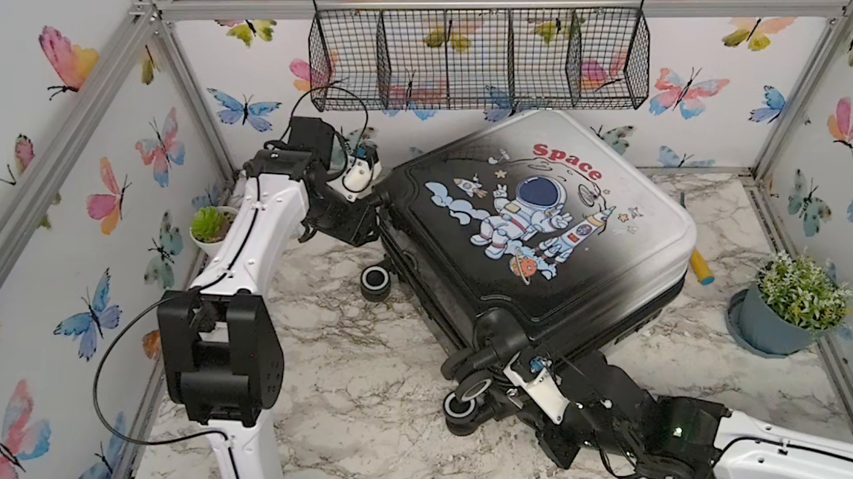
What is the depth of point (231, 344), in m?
0.510
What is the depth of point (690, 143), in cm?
120.5
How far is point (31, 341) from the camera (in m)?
0.677
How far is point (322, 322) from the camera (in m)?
1.001
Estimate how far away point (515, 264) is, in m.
0.794
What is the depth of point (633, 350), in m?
0.966
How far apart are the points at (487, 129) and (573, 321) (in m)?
0.396
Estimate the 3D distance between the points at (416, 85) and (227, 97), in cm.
38.0
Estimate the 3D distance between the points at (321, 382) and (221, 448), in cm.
36.8
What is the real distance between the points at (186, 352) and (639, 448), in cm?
45.8
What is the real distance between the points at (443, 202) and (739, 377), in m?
0.574
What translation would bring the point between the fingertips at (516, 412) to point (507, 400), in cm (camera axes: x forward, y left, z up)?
-0.4, 1.2, 1.8
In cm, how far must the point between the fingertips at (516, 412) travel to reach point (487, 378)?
9.3
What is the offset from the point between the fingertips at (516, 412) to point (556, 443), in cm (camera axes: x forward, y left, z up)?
-9.7, -4.1, -0.5
